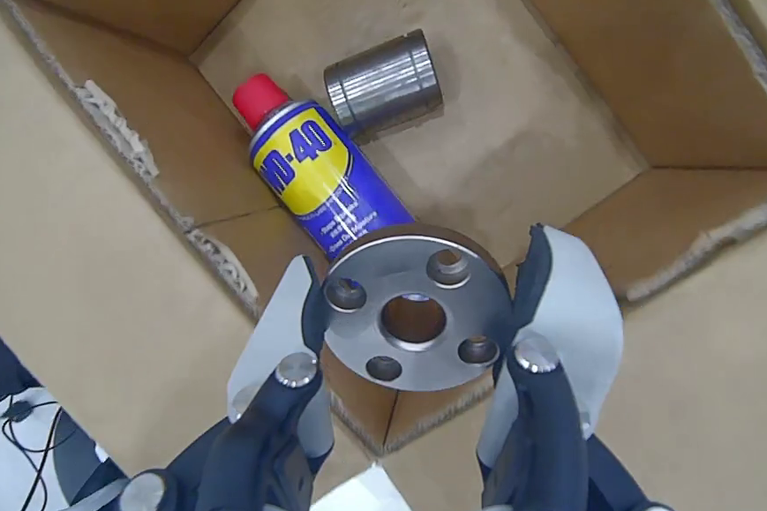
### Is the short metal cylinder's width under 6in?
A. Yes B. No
A

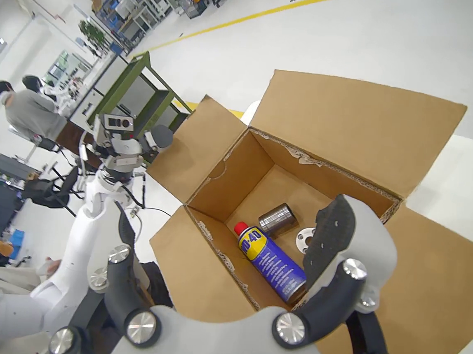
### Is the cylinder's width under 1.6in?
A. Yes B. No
B

